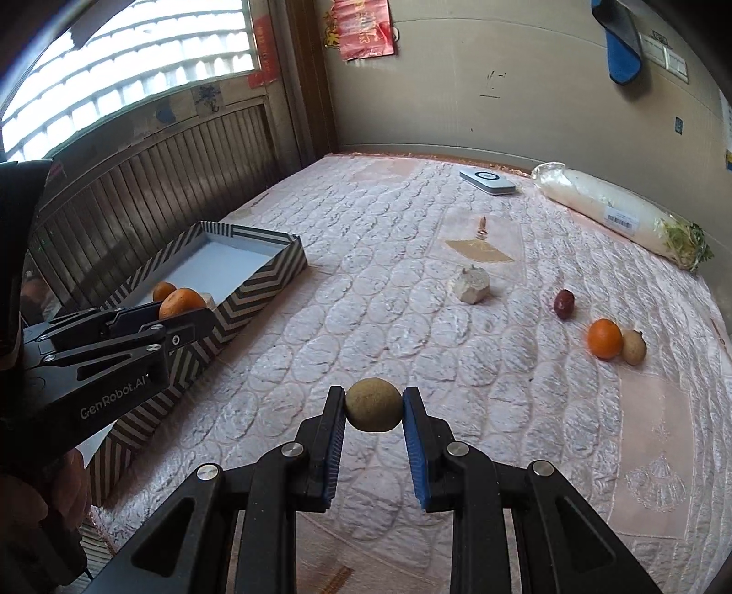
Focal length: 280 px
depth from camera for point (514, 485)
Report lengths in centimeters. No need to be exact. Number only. 6
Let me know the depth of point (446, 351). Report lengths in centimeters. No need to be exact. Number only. 20
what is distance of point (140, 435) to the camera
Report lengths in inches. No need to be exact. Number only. 6
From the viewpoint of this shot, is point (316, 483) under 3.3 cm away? no
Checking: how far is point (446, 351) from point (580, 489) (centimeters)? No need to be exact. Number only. 14
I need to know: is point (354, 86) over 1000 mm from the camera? no
